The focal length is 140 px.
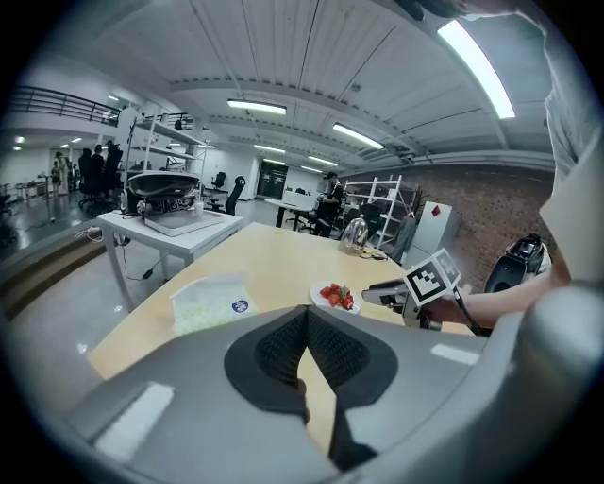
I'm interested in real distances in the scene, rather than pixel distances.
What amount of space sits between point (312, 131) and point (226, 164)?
3.43 m

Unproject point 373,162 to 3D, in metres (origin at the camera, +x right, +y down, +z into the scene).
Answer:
(2.181, -2.387, 3.946)

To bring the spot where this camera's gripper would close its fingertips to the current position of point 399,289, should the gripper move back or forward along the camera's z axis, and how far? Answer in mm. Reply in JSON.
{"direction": "forward", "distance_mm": 127}

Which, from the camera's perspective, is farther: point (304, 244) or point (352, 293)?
point (304, 244)

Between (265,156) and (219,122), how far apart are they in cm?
187.3

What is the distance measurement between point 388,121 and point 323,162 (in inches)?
108.40

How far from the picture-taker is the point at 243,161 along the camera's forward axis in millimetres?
4725

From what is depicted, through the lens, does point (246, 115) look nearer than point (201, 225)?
No

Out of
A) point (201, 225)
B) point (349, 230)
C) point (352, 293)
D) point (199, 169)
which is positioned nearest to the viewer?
point (352, 293)

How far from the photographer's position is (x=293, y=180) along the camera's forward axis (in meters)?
4.69

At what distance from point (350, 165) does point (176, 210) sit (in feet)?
17.28

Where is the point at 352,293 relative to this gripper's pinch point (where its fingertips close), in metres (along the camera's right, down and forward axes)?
(0.154, 0.135, 0.337)

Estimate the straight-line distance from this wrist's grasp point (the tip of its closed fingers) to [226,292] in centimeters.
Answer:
17.3

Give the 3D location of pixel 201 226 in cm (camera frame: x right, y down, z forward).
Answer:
(-51.4, -5.6, 62.2)

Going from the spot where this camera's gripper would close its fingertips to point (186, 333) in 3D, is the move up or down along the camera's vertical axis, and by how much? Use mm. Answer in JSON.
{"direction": "down", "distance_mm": 73}

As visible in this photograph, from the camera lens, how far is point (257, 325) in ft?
0.25

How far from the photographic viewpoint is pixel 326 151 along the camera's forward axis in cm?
443.5

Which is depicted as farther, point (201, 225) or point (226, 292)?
point (201, 225)

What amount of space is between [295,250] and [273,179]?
4.60 metres

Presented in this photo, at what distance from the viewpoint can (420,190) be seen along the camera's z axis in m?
2.69

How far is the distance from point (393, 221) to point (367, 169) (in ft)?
7.50

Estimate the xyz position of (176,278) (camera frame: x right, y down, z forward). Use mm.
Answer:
(-341, 109, 296)

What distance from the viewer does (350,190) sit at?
491.7 cm

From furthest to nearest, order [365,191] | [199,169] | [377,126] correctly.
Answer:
[365,191] > [199,169] > [377,126]

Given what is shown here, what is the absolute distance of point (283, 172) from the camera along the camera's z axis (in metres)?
4.69

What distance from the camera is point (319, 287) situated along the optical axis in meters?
0.42

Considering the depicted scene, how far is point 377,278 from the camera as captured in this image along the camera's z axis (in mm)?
591
